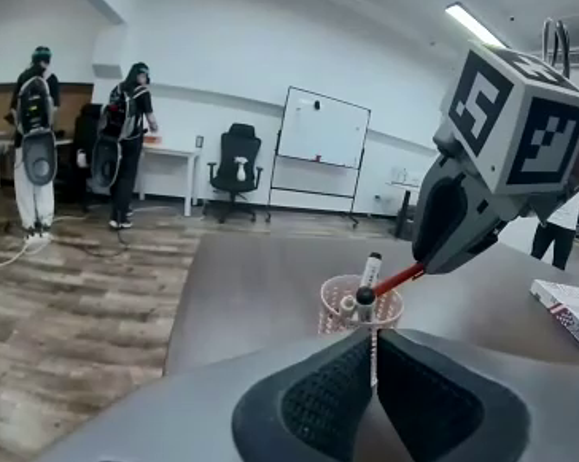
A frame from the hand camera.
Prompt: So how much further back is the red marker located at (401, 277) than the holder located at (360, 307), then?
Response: 5 centimetres

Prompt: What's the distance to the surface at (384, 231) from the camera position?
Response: 335 centimetres

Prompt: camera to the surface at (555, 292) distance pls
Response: 32 centimetres

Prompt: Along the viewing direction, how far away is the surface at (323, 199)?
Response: 357 centimetres

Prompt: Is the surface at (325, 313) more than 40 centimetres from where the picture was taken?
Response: no

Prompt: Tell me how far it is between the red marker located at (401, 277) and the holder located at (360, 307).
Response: 8 centimetres

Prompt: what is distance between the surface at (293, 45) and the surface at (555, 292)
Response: 358 centimetres

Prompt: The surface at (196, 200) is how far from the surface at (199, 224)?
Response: 73 centimetres

